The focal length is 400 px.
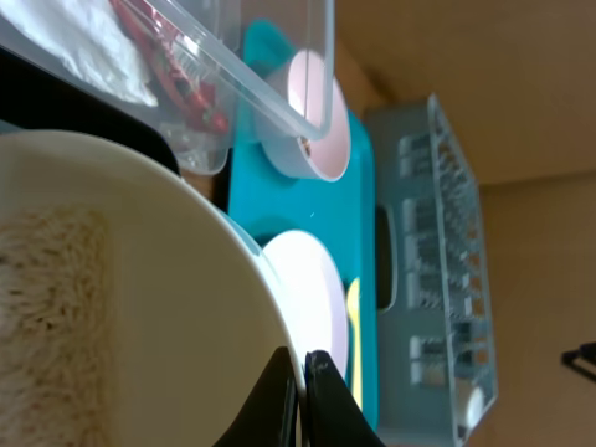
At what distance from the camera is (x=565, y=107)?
74.2cm

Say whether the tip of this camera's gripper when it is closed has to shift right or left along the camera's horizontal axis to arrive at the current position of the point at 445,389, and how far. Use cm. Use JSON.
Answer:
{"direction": "right", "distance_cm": 18.3}

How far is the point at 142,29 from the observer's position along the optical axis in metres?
0.217

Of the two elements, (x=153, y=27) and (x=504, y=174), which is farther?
(x=504, y=174)

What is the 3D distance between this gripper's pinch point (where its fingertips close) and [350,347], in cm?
39.2

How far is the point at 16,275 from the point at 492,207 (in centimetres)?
120.6

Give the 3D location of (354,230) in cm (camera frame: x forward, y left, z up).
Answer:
(53.2, -7.4, -0.9)

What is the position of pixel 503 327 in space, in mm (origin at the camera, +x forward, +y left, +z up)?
(1066, -549, -277)

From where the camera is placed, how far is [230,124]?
10.36 inches

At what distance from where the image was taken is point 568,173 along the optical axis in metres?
1.002

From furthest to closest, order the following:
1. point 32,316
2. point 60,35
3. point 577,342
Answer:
point 577,342
point 60,35
point 32,316

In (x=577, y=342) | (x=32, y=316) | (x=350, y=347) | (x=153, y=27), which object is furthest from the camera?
(x=577, y=342)

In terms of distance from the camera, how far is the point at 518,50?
23.95 inches

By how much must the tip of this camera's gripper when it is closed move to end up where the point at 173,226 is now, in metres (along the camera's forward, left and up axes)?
(0.021, 0.036, 0.033)

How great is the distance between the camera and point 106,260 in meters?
0.125

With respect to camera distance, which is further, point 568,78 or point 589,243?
point 589,243

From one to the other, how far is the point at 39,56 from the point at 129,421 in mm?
174

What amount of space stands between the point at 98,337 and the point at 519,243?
117.1cm

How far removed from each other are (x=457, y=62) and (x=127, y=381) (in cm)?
67.4

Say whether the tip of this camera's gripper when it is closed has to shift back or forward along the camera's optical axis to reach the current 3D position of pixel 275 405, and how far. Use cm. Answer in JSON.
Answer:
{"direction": "back", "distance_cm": 2.9}

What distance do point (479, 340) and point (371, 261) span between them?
1.746ft

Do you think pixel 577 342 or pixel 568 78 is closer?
pixel 568 78

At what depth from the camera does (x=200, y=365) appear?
11.5 cm

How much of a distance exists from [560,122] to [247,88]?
0.821 metres

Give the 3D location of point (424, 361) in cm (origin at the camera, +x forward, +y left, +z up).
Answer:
(51.6, -16.2, -17.8)

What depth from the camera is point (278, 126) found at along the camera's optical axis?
0.230 meters

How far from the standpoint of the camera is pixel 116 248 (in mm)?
124
